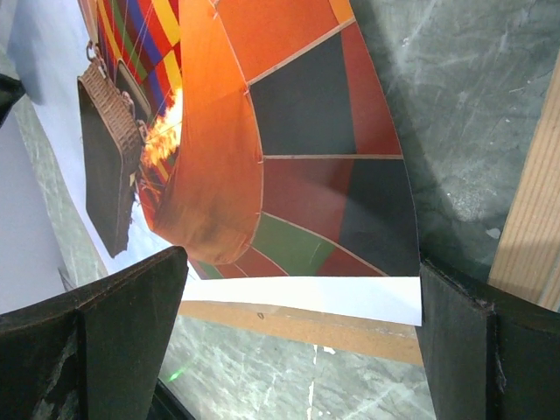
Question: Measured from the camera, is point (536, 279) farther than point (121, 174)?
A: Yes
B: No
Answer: B: No

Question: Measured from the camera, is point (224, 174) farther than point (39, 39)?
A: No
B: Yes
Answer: A: No

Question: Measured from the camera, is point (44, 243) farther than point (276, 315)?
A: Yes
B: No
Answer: A: Yes

